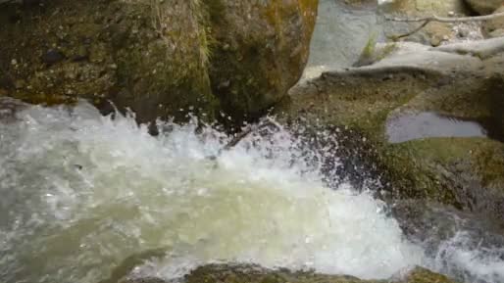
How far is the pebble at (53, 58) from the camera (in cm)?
400.4
